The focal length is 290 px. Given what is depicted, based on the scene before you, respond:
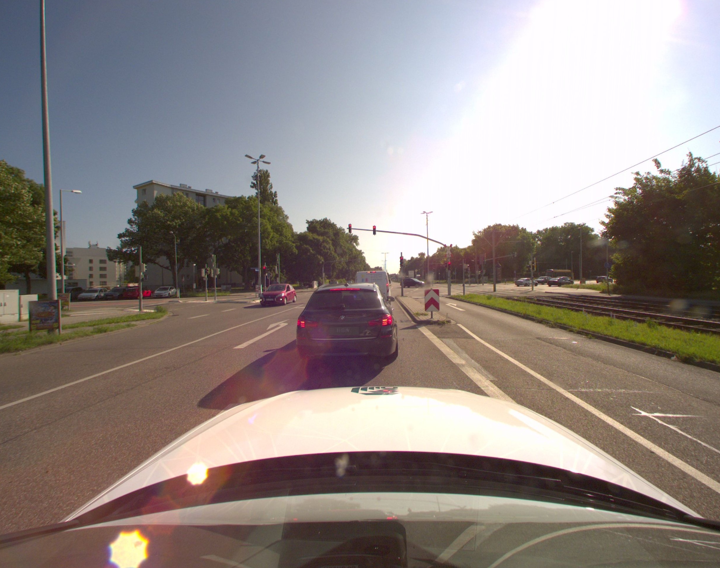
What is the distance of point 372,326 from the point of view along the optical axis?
4676mm

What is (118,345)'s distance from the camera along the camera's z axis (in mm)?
7950

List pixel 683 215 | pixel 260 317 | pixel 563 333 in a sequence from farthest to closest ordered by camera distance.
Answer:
pixel 683 215, pixel 260 317, pixel 563 333

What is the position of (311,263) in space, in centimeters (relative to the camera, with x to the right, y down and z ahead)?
(-959, -410, 5633)

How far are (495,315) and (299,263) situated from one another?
50.2 m

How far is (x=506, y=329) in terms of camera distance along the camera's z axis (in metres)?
8.42

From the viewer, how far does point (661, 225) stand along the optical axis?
20.8 meters

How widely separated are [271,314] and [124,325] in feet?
17.9

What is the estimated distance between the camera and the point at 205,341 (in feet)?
26.3

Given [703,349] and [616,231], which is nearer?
[703,349]

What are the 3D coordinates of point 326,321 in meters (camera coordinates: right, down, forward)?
(-0.54, 0.60, 4.70)

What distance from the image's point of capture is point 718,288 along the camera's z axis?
60.9ft

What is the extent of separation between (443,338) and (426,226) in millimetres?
50003

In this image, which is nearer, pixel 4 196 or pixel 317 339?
pixel 317 339

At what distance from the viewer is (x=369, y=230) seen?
2689 cm

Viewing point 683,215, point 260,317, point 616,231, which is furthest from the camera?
point 616,231

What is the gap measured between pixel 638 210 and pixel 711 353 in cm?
2641

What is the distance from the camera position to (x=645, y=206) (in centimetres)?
2219

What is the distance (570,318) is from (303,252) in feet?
168

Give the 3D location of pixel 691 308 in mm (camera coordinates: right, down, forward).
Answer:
(15918, 1161, 13125)

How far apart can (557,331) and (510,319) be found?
7.52 ft

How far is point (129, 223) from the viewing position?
1927 inches

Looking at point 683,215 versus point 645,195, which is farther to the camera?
point 645,195
